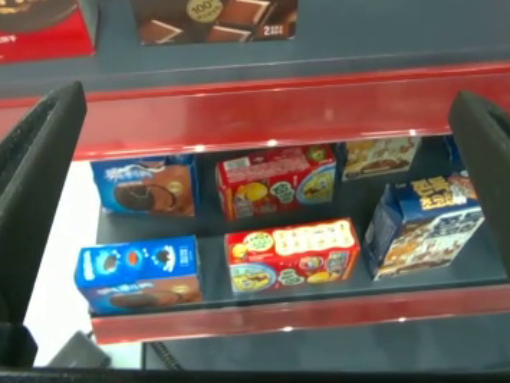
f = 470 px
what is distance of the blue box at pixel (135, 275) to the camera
About 47.0 centimetres.
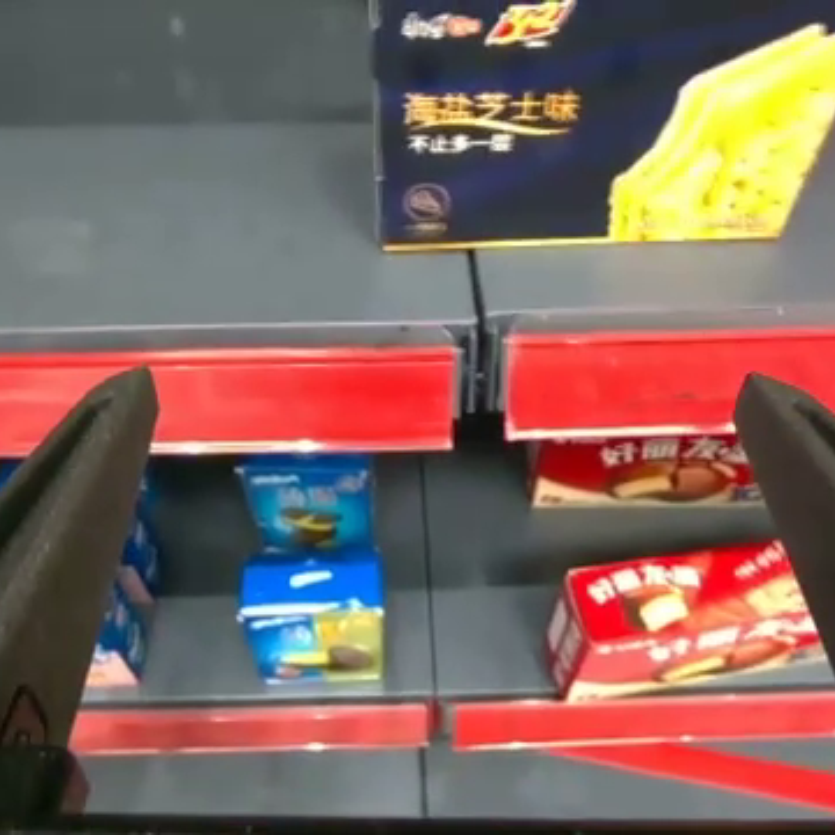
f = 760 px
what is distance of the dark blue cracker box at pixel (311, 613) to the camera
About 50.9 centimetres.
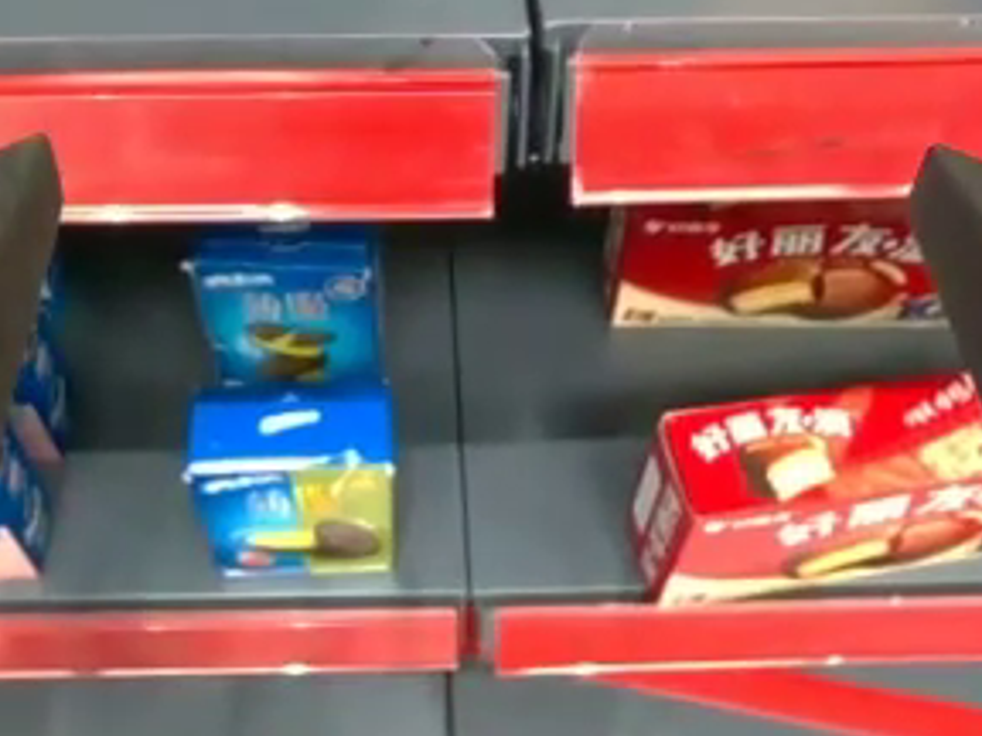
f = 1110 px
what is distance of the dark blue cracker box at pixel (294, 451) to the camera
About 51.9 centimetres.
